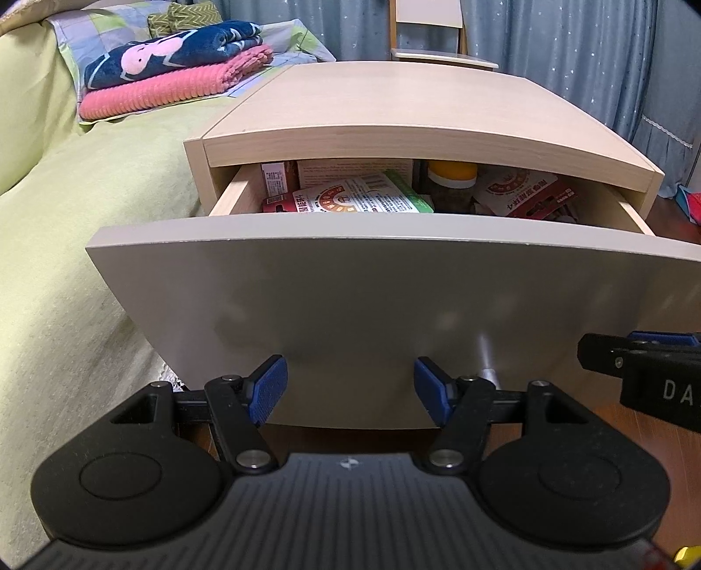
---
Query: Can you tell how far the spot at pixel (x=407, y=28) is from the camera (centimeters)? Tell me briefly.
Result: Looks like 115.4 cm.
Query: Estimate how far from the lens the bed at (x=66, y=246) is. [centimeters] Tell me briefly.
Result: 26.1 cm from the camera.
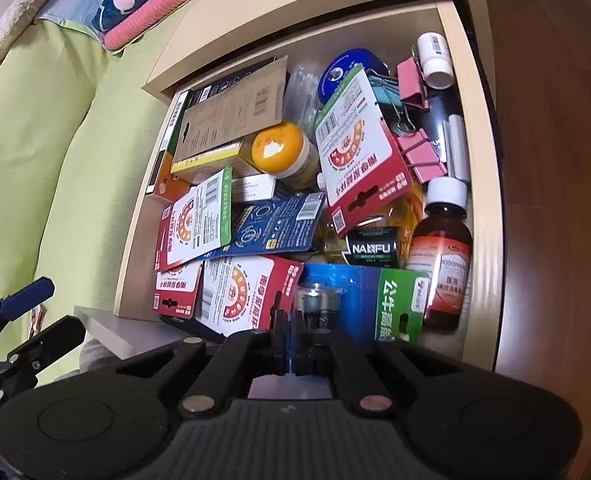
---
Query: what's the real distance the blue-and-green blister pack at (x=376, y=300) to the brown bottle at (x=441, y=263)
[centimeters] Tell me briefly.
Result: Close to 4.8 cm.
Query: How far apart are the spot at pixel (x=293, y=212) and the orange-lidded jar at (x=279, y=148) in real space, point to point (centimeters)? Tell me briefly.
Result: Around 5.2 cm, point to point.
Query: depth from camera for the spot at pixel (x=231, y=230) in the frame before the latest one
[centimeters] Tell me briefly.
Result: Maybe 12.8 cm.
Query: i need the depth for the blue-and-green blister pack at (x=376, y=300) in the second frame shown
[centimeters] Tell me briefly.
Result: Roughly 19.6 cm from the viewpoint.
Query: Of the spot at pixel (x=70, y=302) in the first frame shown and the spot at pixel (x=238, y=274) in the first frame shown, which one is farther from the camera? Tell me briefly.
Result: The spot at pixel (x=70, y=302) in the first frame shown is further.
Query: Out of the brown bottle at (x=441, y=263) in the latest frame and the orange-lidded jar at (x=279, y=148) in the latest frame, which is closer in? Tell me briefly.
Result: That would be the brown bottle.
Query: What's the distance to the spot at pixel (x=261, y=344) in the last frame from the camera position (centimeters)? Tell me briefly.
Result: Roughly 9.8 cm from the viewpoint.
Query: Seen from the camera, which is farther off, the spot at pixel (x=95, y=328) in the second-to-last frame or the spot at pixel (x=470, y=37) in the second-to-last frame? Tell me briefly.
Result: The spot at pixel (x=470, y=37) in the second-to-last frame, it's more distant.
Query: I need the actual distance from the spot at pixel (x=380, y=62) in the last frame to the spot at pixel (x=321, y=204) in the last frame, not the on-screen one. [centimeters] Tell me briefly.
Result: I'd say 13.9 cm.
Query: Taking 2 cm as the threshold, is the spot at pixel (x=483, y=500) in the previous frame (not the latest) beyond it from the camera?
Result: Yep
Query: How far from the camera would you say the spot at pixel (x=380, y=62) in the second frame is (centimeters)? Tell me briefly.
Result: The spot at pixel (x=380, y=62) in the second frame sits about 23.2 cm away.
